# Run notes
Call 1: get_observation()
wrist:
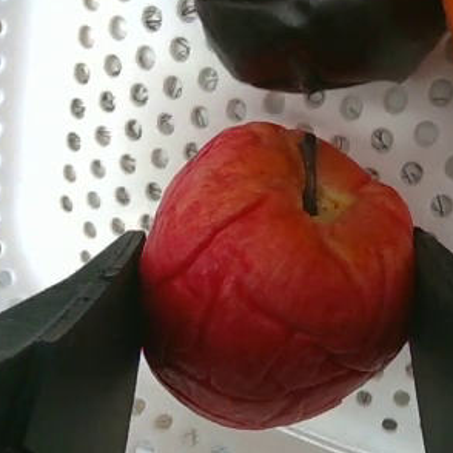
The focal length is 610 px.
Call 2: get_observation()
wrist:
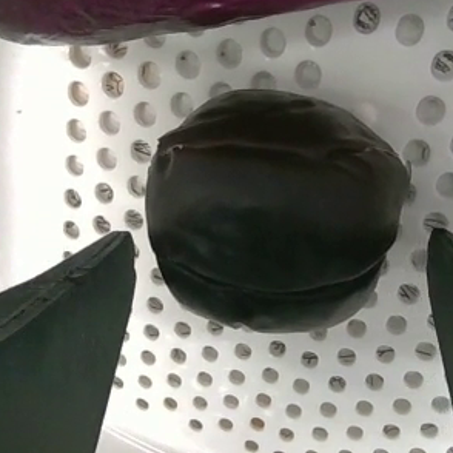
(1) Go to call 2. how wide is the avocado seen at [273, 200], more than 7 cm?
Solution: No.
